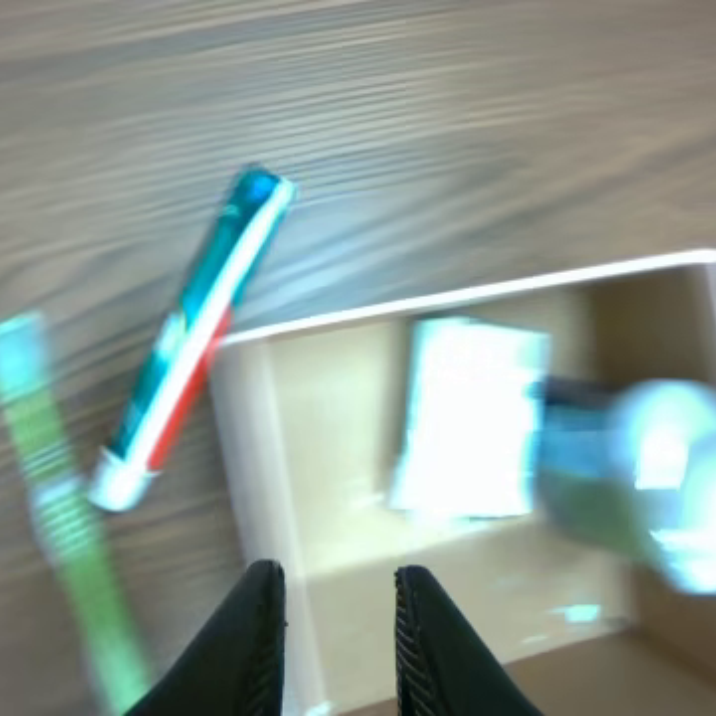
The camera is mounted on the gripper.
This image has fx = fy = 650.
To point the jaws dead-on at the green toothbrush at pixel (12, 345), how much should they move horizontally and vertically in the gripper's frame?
Left 0.145m, then down 0.046m.

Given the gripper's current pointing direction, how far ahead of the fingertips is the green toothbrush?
Around 0.184m.

